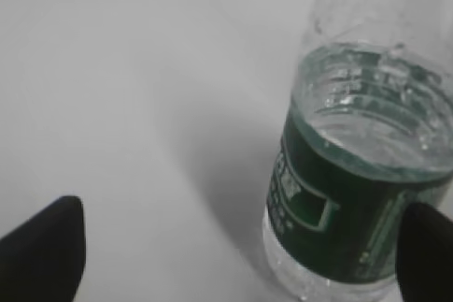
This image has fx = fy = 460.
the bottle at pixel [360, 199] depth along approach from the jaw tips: 0.5 inches.
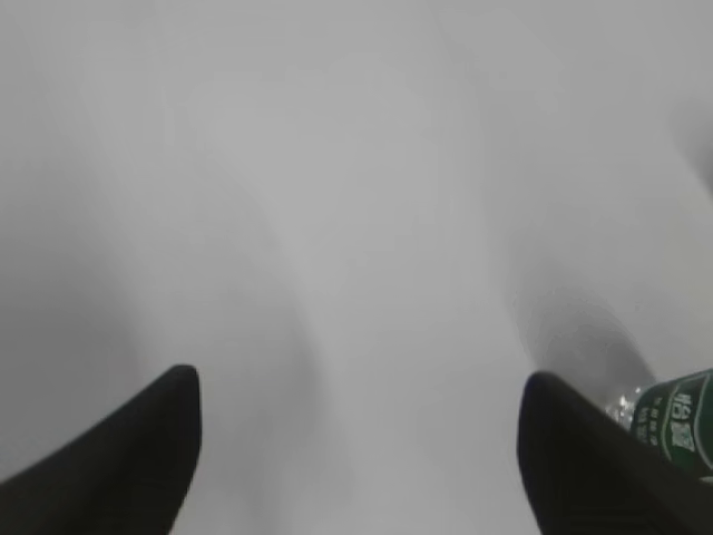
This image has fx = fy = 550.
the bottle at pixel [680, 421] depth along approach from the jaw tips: 3.3 inches.
